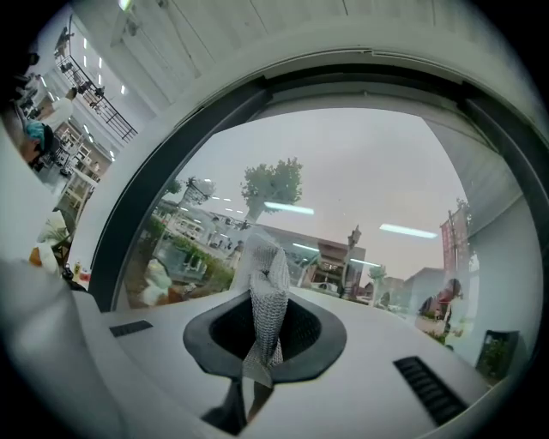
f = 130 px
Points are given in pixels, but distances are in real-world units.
The Euclidean distance from pixel [196, 125] to pixel [170, 187] measures 334 millimetres.
The Euclidean distance from pixel [216, 105] to pixel [208, 113] measures 86 millimetres.
The Euclidean distance from pixel [226, 117] to pixel [204, 133] measures 195 millimetres.
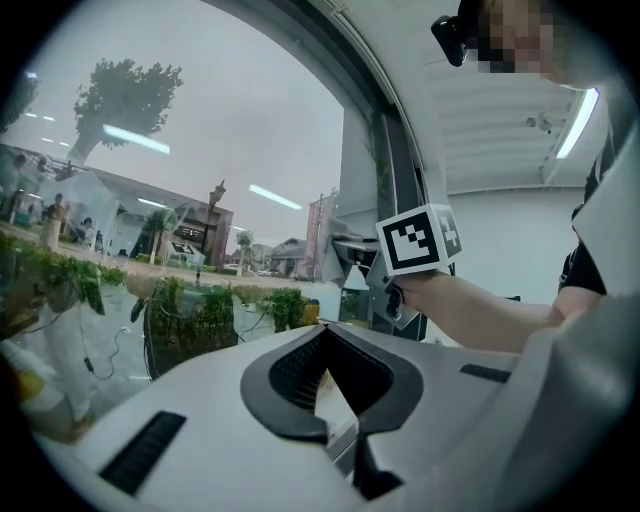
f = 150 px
The Euclidean distance from pixel [403, 178] to pixel [393, 258] measures 848 millimetres.
The Euclidean distance from pixel [430, 164] to pixel [437, 180] measures 216 millimetres.
The Euclidean distance from pixel [402, 208] to pixel [456, 202] measures 2246 millimetres.
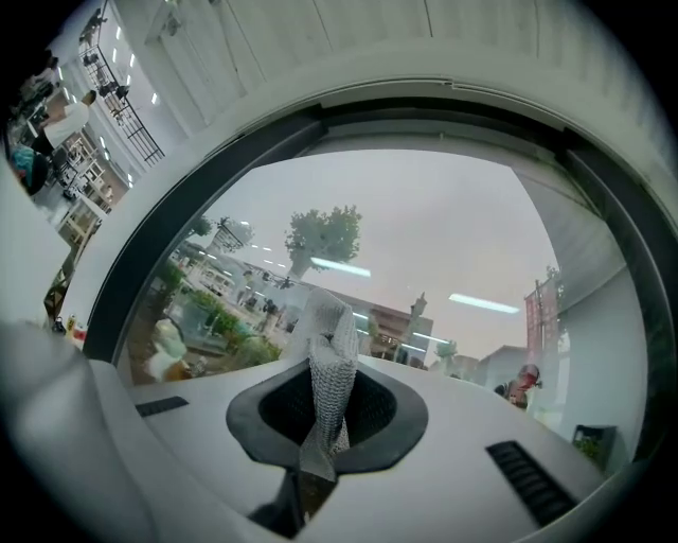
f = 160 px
The Euclidean distance from pixel [320, 135] to pixel [216, 181] measures 791 millimetres.
The Euclidean distance from pixel [228, 153] to pixel [215, 190] measures 163 millimetres.
The Euclidean distance from pixel [241, 167] to pixel [234, 149] measures 80 millimetres.
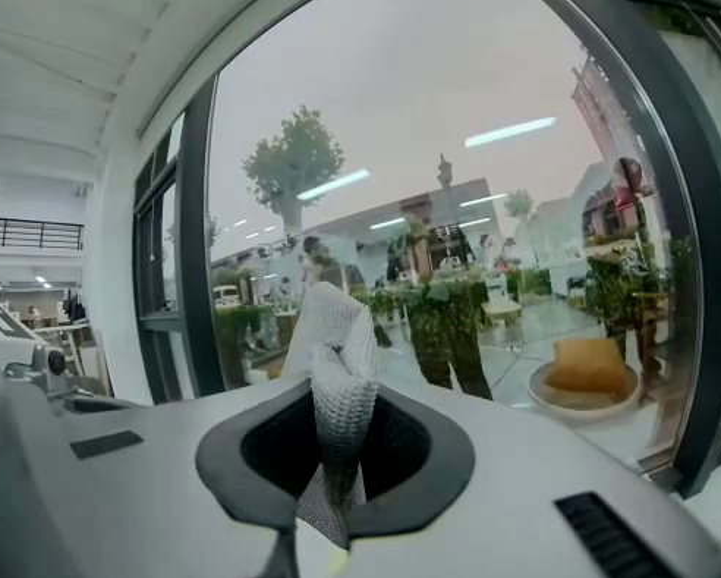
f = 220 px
The Euclidean distance from pixel [219, 289] to pixel [220, 250] measures 170 millimetres.
The Euclidean distance from pixel [166, 176] to pixel [183, 263] measures 567 millimetres.
The Euclidean distance from pixel [182, 248] to pixel [216, 361] measures 479 millimetres.
